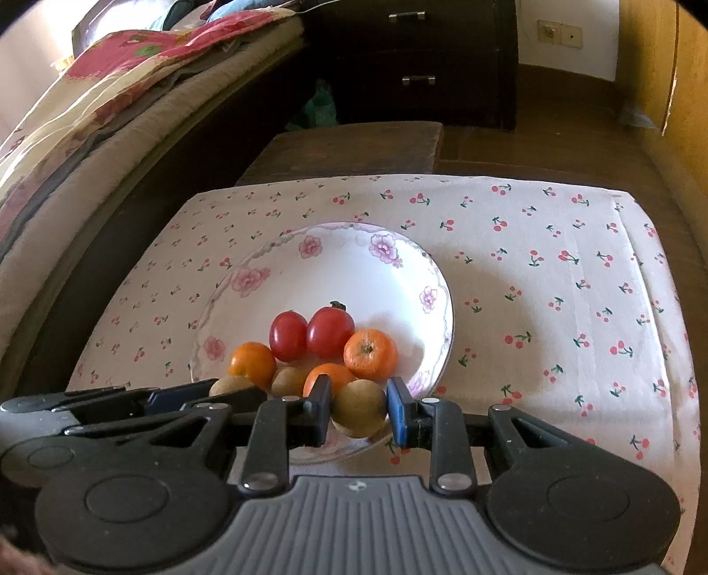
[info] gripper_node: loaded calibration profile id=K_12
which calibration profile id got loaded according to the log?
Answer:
the loaded calibration profile id is K_12.
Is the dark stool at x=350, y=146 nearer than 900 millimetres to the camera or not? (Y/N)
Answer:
Y
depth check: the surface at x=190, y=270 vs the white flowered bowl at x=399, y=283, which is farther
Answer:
The surface at x=190, y=270
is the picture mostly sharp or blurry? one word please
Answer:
sharp
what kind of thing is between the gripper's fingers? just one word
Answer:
fruit
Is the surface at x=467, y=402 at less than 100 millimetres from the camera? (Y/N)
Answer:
N
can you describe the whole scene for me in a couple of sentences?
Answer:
a black gripper reaches over a white dish with pink flowers that holds small red, orange and tan round produce. the dish sits on a table covered by a white cloth with a red cherry print. around it are a bed with colorful bedding, a low wooden stool and a dark set of drawers.
